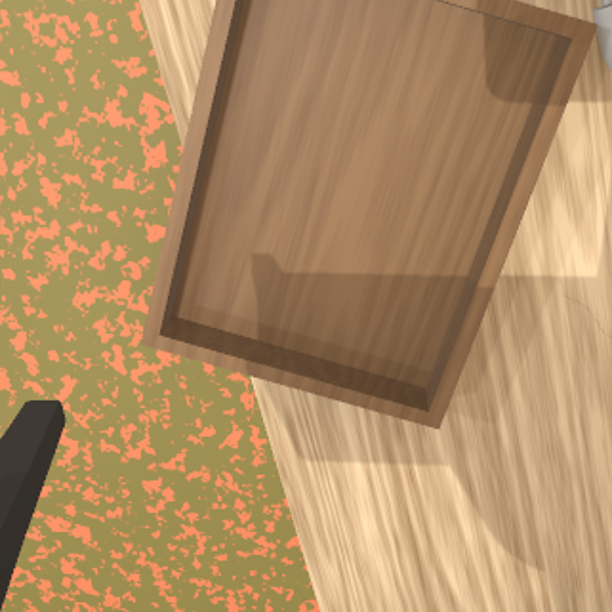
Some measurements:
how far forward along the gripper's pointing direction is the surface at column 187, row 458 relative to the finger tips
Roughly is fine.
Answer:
Roughly 11 centimetres
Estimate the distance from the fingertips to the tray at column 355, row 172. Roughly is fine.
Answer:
Roughly 13 centimetres
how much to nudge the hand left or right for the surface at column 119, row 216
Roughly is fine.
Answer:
8 centimetres to the left
